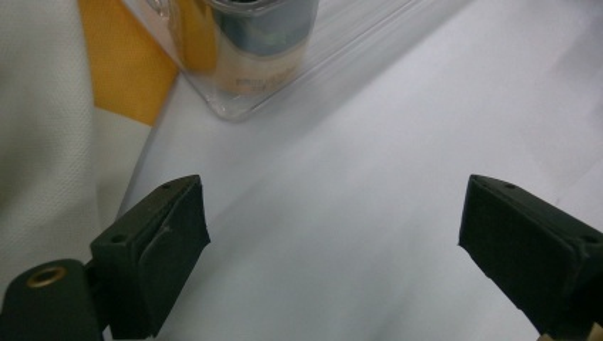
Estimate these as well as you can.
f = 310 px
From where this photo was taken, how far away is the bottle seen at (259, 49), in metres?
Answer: The depth is 0.110 m.
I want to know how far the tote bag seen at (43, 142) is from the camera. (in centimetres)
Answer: Somewhere near 9.3 cm.
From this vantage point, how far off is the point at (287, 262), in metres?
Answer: The depth is 0.140 m.
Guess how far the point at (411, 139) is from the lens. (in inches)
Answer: 6.7 in from the camera.
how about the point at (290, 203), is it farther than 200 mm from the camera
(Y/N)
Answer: N
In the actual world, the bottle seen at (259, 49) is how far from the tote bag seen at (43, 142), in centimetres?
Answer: My estimate is 7.4 cm.
